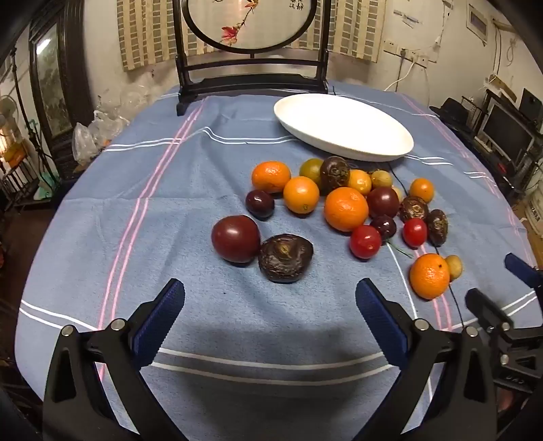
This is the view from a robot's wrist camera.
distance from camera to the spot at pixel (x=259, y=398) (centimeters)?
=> around 10.7 cm
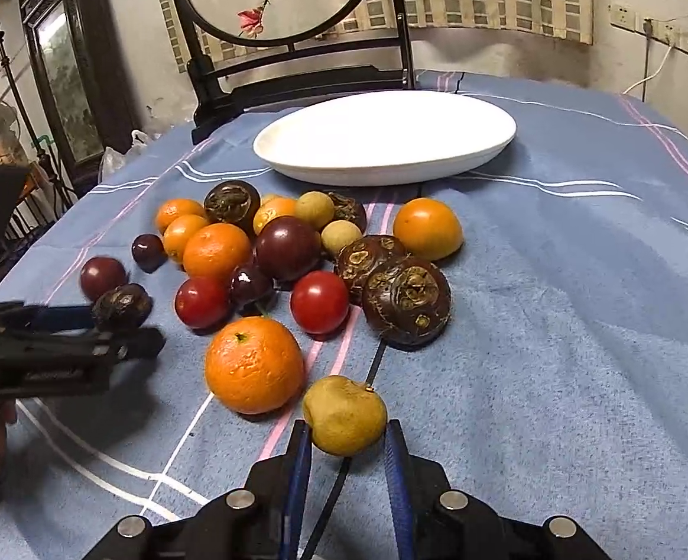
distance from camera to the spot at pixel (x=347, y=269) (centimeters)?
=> around 19.4 cm
